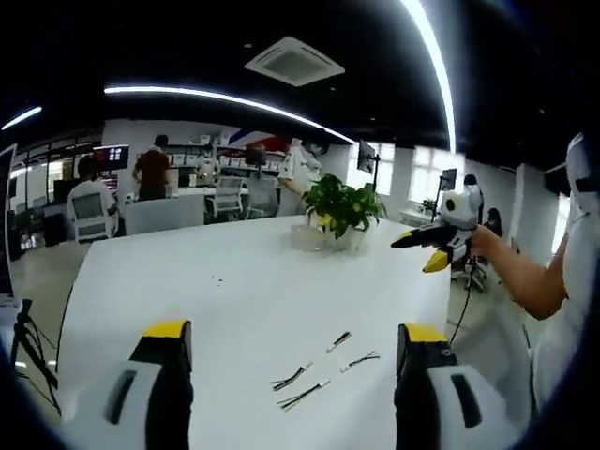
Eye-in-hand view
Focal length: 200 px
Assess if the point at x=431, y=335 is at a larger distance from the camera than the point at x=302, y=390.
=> no
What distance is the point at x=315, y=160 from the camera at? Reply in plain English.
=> The point at x=315, y=160 is at a depth of 183 centimeters.
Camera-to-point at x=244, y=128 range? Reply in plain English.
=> Relative to the camera, the point at x=244, y=128 sits at a depth of 551 centimeters.
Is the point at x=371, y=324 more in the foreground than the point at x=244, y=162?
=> yes
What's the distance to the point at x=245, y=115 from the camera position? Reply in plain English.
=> The point at x=245, y=115 has a depth from the camera of 485 centimeters.
